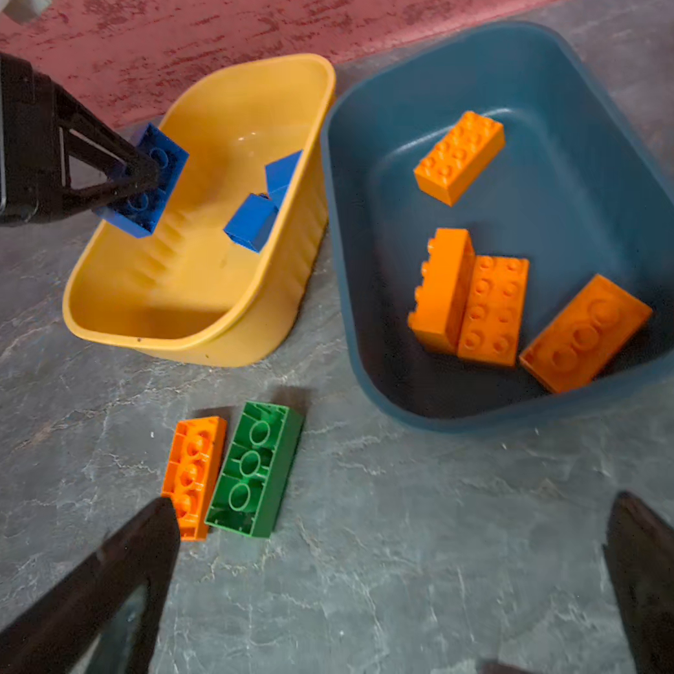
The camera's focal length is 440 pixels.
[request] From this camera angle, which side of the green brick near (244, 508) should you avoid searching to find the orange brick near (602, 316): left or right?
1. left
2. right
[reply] 1.
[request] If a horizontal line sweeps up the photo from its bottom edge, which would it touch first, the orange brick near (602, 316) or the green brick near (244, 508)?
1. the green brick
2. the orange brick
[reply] 1.
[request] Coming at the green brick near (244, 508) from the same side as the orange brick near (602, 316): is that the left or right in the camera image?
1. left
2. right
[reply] 2.
